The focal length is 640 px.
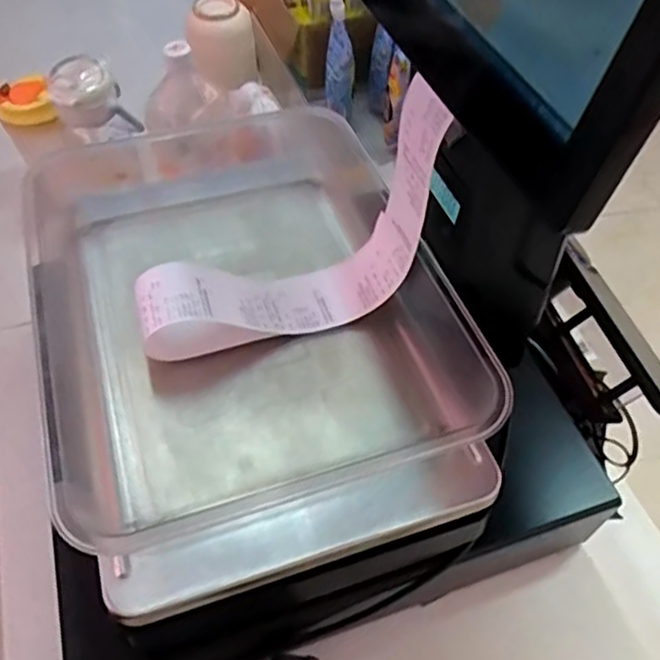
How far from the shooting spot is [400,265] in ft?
1.533

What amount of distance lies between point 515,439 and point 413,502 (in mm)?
211

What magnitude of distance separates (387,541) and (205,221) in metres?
0.309

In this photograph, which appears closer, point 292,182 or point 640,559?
point 292,182

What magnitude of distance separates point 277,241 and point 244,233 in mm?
29

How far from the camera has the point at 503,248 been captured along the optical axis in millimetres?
420

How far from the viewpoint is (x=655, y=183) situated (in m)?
1.818

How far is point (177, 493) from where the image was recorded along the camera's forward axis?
0.401 m

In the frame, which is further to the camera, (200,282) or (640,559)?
(640,559)

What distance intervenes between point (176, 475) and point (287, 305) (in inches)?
6.05

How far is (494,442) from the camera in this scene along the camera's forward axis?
51.1 cm

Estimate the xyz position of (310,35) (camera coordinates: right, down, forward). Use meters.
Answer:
(-0.026, -0.391, 0.846)

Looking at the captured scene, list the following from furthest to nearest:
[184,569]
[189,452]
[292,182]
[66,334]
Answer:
[292,182]
[66,334]
[189,452]
[184,569]

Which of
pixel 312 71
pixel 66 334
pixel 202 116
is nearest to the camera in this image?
pixel 66 334

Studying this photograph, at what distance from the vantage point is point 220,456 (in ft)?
1.375

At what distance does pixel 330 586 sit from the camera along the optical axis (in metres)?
0.422

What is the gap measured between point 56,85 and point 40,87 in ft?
0.447

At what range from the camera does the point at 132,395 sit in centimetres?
45.0

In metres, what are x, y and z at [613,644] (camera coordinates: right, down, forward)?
(0.230, 0.255, 0.517)

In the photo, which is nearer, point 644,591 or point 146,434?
point 146,434

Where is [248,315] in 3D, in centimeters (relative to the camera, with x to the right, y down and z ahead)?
(-6.0, -1.1, 46.5)

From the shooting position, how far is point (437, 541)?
43.1 centimetres

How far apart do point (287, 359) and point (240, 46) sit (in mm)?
492
